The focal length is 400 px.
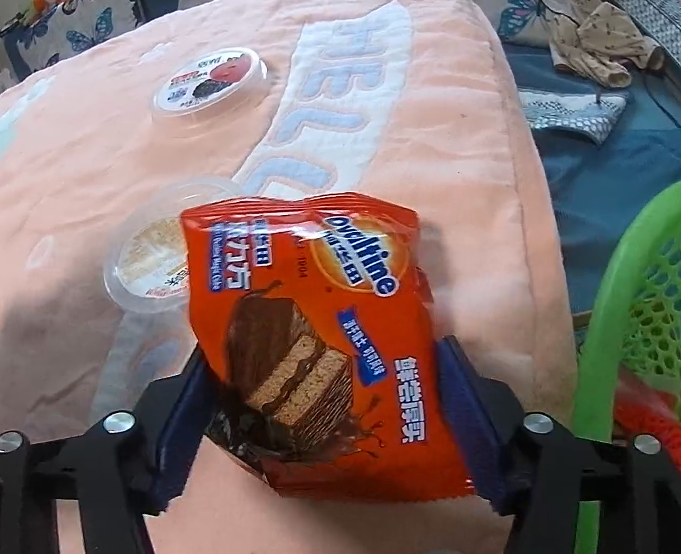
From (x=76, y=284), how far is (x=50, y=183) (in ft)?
0.440

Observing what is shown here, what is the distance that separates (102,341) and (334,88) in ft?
0.672

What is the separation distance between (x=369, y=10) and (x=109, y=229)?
0.285 m

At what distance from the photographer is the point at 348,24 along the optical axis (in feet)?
0.967

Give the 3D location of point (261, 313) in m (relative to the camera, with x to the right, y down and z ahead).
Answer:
(-0.022, 0.010, 0.109)

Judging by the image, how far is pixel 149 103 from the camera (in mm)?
284

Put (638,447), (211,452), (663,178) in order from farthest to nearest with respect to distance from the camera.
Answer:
(663,178) → (211,452) → (638,447)

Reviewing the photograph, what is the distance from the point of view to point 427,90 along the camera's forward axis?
0.723 ft

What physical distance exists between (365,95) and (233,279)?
17.1cm

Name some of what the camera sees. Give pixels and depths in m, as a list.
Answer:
- orange wafer wrapper (325,334): 0.109 m

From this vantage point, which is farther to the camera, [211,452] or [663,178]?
[663,178]

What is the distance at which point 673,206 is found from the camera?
5.24 inches

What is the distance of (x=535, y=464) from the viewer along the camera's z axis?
0.222 ft

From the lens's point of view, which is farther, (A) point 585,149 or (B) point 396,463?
(A) point 585,149

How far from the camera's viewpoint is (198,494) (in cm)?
12.8

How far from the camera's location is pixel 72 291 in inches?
7.55

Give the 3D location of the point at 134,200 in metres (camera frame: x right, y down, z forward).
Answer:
(-0.126, -0.045, 0.220)

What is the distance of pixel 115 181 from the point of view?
0.235 metres
